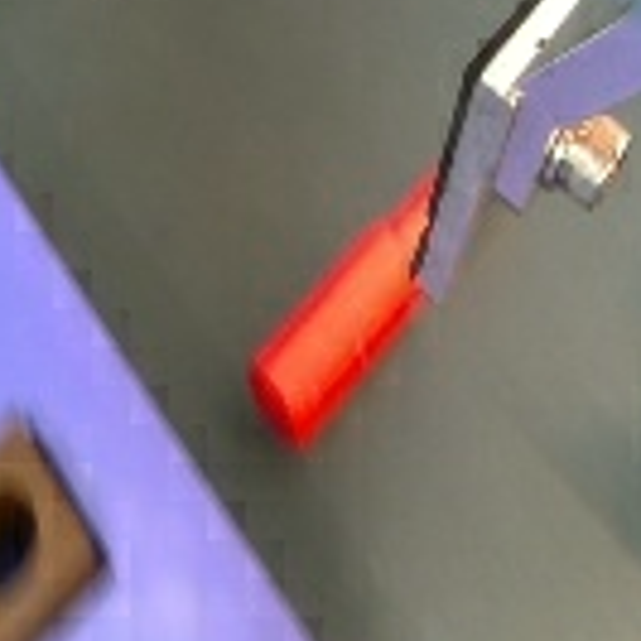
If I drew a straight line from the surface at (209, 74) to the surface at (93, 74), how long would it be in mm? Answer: 45 mm
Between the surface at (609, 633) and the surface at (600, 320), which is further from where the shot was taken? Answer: The surface at (600, 320)
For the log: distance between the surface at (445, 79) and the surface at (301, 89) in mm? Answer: 55 mm
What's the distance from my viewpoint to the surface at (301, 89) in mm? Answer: 284 mm
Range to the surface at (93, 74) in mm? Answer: 281 mm
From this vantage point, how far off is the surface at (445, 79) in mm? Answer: 291 mm
